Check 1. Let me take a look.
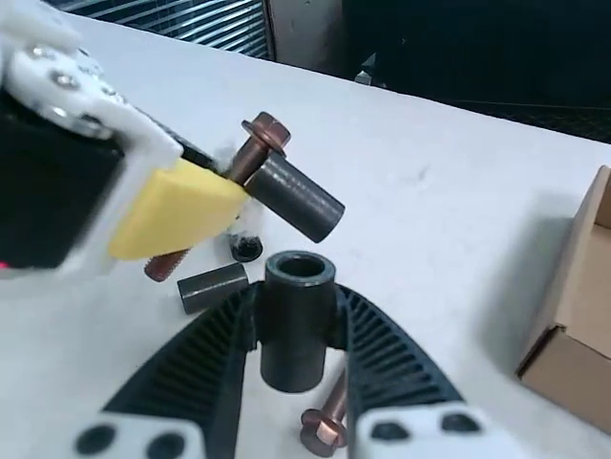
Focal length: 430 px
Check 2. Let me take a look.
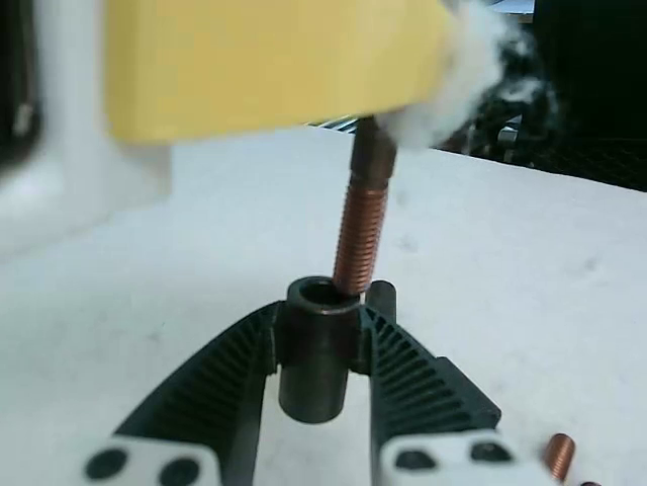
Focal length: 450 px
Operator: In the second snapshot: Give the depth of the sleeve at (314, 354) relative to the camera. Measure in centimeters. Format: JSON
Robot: {"estimate_cm": 11.7}
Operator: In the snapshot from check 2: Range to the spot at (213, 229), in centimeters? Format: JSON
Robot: {"estimate_cm": 37.5}
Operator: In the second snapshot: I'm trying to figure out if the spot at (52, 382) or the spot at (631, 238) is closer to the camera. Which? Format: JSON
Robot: {"estimate": "spot at (52, 382)"}
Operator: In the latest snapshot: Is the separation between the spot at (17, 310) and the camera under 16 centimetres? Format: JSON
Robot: {"estimate": false}
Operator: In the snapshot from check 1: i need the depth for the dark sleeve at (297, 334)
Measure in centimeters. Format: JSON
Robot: {"estimate_cm": 11.8}
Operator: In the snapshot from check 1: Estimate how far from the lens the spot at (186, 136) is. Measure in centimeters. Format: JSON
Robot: {"estimate_cm": 37.3}
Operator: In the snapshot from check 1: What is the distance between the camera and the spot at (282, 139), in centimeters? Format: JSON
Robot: {"estimate_cm": 15.9}
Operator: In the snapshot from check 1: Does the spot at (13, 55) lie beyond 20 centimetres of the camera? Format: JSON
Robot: {"estimate": false}
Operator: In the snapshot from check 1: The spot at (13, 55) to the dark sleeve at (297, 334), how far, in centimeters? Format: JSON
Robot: {"estimate_cm": 8.7}
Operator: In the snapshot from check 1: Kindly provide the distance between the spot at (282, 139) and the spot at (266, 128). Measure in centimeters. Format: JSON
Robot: {"estimate_cm": 0.7}
